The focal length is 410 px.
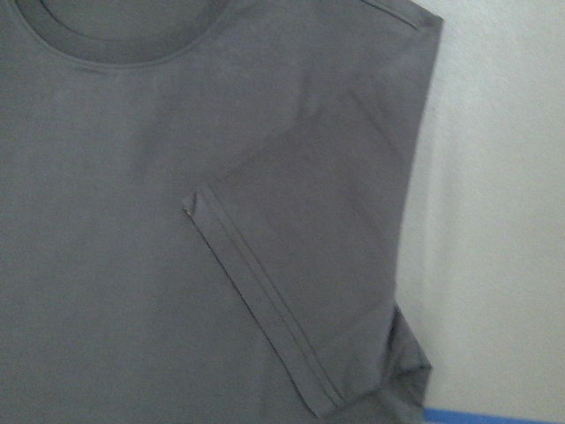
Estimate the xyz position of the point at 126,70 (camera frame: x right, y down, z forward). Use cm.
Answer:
(-11.5, -10.3, 29.9)

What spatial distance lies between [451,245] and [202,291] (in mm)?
170

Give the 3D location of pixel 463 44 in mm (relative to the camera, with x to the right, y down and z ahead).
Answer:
(119, -110, 271)

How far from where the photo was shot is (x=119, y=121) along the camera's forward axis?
0.298 metres

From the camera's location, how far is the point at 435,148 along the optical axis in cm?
27.1

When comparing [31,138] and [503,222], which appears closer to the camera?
[503,222]

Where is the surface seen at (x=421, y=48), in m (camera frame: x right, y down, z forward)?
(0.093, -0.109, 0.274)

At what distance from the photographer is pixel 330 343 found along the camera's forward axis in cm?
27.1

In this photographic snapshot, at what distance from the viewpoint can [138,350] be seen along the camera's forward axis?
0.288 metres

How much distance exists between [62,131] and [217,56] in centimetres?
12.8

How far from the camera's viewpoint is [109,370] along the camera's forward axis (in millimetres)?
290

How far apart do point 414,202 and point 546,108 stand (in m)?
0.104

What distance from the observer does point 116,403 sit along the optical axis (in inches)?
11.33

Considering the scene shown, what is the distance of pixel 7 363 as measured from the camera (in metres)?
0.298

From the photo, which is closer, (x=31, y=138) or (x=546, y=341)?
(x=546, y=341)

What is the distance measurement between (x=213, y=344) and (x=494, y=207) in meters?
0.209

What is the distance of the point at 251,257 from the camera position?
28.1cm

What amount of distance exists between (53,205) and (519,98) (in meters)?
0.333

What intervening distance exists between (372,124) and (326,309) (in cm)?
12.9

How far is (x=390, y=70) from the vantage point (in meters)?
0.276
